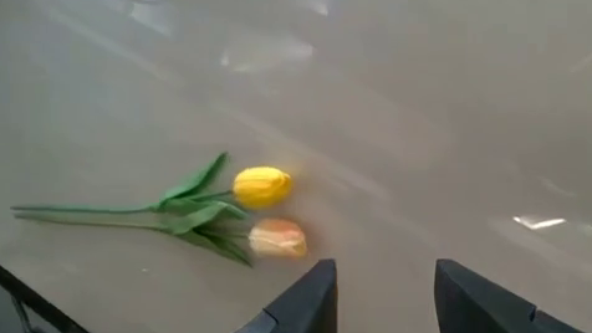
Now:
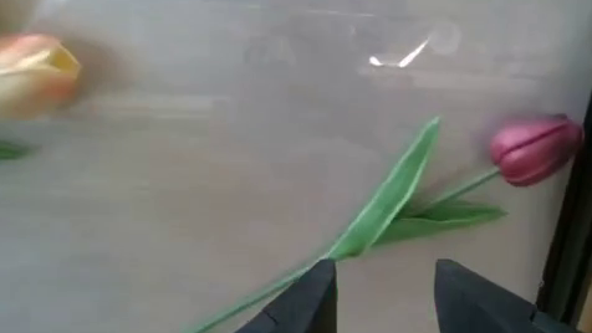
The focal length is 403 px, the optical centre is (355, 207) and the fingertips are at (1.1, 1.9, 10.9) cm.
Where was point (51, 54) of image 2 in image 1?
[297, 242]
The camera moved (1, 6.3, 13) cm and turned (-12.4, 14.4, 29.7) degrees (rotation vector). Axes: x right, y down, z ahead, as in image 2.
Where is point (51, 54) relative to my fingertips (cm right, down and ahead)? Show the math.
Same point in image 1: (297, 242)
Lens distortion: small
Without the rotation = (297, 242) rotated by (12.4, -14.4, -29.7) degrees = (197, 210)
Parallax in y = 210 - 54 = 156 px
Pixels from centre = 210 - 207 = 3 px
Depth = (focal length × move down - pixels from centre × move ahead) / parallax = (403 × 6.3 - 3 × 13) / 156 = (2538.9 - 39) / 156 = 2499.9 / 156 = 16.0 cm
Right of the camera ≈ -12.3 cm
Down from the camera ≈ -6.2 cm
Offset = (right, down, depth) - fingertips = (-12.3, -6.2, 16.0) - (1.1, 1.9, 10.9) = (-13.4, -8.1, 5.1) cm
Would the fingertips close on that exact spot? no
